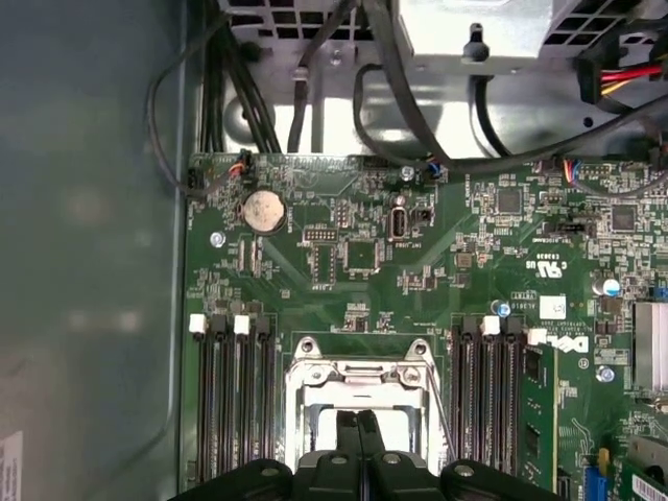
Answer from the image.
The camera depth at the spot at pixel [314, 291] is twenty-one centimetres.
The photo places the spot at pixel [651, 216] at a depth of twenty-one centimetres.
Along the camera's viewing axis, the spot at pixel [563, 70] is twenty-two centimetres out.
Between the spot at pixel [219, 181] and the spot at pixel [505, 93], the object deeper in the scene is the spot at pixel [505, 93].
